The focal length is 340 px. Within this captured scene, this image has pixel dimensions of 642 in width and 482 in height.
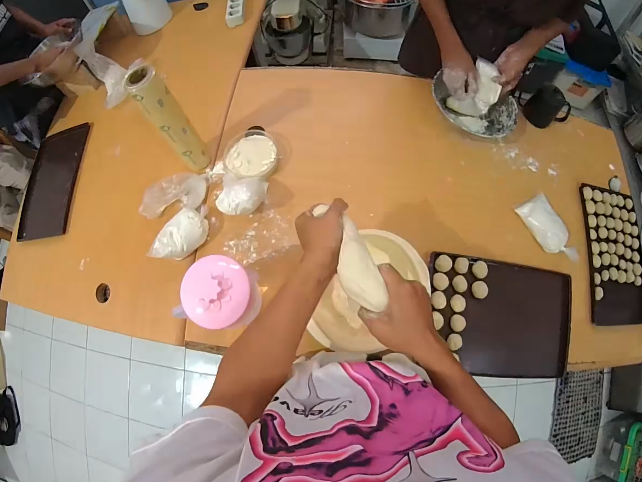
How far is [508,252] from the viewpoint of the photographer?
2.115 feet

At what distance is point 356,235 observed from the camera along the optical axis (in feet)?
1.481

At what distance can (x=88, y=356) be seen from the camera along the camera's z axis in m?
1.311

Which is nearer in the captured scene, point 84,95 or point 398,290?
point 398,290

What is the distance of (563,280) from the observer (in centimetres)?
62.3

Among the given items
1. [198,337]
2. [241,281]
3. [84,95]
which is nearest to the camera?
[241,281]

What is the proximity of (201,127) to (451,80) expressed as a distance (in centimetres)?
60.3

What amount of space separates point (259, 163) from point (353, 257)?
0.392m

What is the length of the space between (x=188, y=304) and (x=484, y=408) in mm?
459

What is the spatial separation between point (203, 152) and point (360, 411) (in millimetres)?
624

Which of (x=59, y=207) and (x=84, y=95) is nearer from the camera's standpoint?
(x=59, y=207)

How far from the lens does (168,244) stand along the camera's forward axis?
2.116 feet

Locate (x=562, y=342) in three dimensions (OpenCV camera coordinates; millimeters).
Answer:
(561, 223, 605)

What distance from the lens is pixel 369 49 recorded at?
5.063 ft

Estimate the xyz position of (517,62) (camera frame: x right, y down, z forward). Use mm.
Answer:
(444, -411, 588)

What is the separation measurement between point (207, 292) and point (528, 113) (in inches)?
35.28

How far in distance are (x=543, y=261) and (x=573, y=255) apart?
0.092 metres

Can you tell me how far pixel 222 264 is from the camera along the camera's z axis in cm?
52.0

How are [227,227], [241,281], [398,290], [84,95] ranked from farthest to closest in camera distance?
1. [84,95]
2. [227,227]
3. [241,281]
4. [398,290]

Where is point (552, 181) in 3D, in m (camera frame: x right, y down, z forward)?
(0.590, -0.160, 0.704)

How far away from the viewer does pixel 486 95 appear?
66.2cm

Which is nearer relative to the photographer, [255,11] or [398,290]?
[398,290]

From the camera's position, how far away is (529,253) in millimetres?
640
